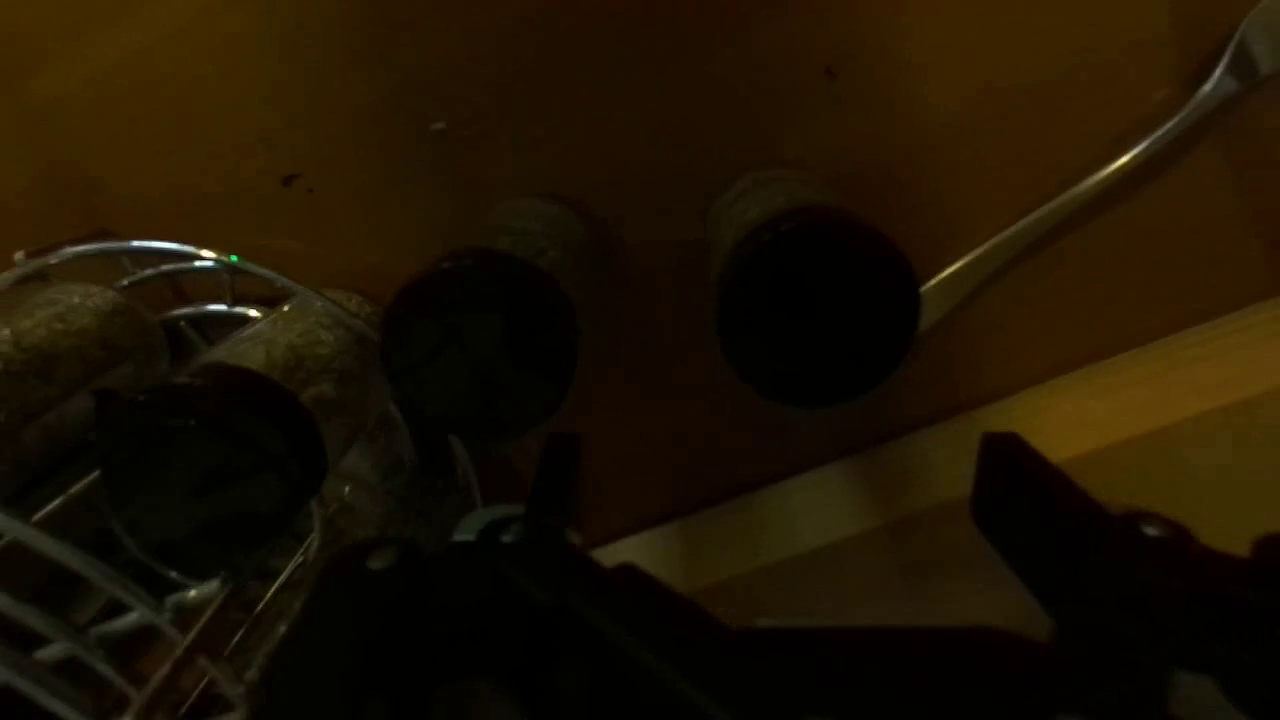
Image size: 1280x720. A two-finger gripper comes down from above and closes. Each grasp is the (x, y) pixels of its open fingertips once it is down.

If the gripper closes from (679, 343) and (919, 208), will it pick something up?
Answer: Yes

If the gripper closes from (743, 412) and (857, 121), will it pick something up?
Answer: Yes

